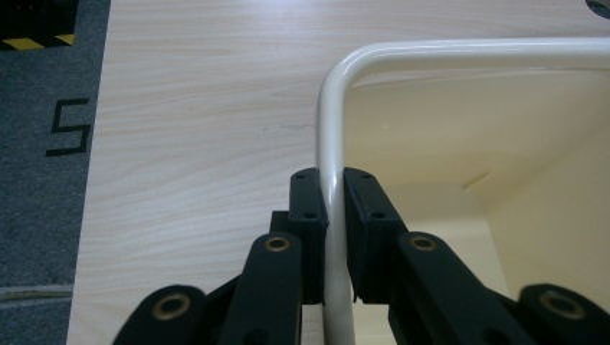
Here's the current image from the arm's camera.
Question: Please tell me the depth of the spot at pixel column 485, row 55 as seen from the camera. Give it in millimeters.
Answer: 114 mm from the camera.

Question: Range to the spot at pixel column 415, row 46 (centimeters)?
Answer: Somewhere near 11.5 cm.

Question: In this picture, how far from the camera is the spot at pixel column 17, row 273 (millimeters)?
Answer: Roughly 825 mm.

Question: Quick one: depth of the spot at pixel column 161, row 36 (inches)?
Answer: Roughly 12.6 in from the viewpoint.

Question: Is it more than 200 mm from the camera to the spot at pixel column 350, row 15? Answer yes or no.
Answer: Yes.

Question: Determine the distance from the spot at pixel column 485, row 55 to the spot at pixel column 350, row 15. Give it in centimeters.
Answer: I'd say 25.7 cm.

